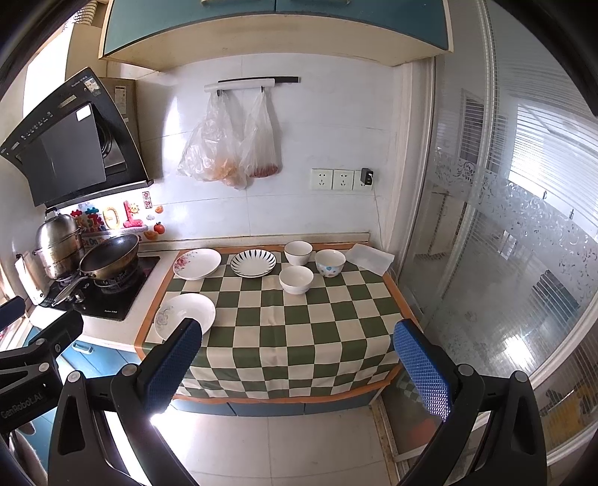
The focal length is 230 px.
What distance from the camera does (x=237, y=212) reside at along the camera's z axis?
3.155 ft

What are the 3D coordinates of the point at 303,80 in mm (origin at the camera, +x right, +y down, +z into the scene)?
(21, -637, 682)

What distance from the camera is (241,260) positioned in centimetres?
93.3

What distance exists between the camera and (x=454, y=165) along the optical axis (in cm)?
56.7

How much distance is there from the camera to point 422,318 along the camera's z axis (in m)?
0.812

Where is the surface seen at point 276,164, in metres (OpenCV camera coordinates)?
(-0.082, -0.341, 0.844)

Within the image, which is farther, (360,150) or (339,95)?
(360,150)

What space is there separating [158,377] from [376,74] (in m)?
1.029

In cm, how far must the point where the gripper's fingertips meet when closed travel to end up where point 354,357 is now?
58.1

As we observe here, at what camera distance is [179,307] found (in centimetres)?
70.0

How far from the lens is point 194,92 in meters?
0.653

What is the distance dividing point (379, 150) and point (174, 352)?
3.243 ft

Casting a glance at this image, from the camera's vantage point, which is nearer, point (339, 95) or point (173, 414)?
point (339, 95)

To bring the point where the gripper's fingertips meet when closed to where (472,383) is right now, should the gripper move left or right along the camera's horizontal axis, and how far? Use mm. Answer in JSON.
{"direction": "right", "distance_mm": 61}

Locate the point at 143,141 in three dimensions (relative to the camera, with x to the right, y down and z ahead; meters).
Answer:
(-0.644, -0.462, 0.721)

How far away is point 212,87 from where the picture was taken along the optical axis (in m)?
0.624

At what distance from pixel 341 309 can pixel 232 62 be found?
96.7cm

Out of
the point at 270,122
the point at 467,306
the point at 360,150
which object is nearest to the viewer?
the point at 467,306

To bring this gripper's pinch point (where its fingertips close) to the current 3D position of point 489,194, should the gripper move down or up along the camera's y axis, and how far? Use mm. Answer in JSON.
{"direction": "up", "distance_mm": 191}

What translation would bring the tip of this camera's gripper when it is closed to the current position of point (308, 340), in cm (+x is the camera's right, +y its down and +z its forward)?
(2.7, 21.0, 49.1)

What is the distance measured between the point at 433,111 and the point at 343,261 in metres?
0.657

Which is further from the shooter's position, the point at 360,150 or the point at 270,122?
the point at 360,150

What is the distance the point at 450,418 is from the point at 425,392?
0.092 feet

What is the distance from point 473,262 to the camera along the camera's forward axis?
0.537m

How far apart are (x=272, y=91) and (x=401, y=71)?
1.664 ft

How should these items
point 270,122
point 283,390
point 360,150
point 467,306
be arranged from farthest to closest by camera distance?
point 360,150, point 270,122, point 283,390, point 467,306

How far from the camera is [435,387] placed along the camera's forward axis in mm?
64
